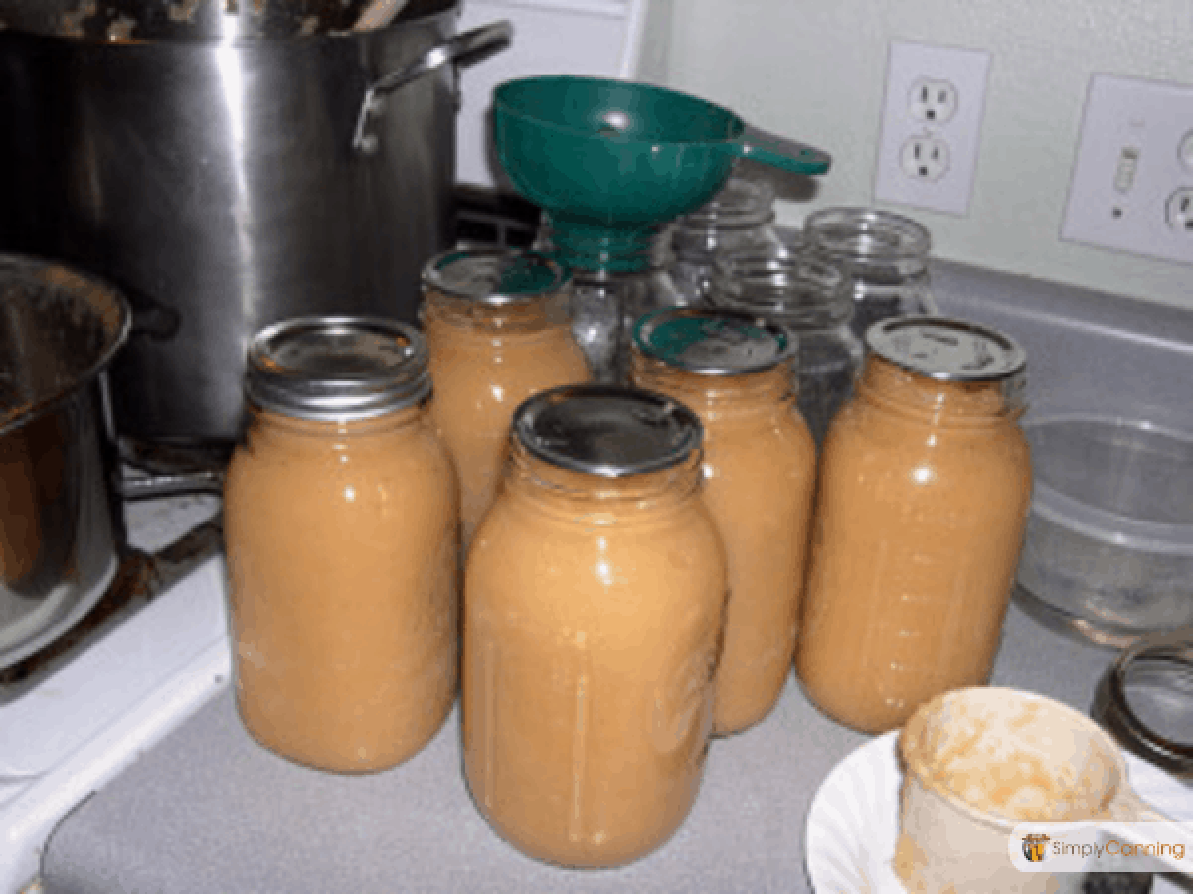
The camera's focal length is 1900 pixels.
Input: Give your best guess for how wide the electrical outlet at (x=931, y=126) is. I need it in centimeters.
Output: Close to 5.7 cm.
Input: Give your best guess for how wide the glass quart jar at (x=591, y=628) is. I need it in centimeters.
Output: Close to 10.2 cm.
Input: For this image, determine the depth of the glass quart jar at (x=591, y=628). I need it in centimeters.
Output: That's 76.0 cm.
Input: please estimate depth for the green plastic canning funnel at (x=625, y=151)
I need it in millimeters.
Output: It's about 873 mm away.
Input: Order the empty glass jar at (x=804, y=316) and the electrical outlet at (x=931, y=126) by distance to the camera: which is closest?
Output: Should be the empty glass jar.
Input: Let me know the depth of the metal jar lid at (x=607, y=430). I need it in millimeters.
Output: 767 mm, roughly.
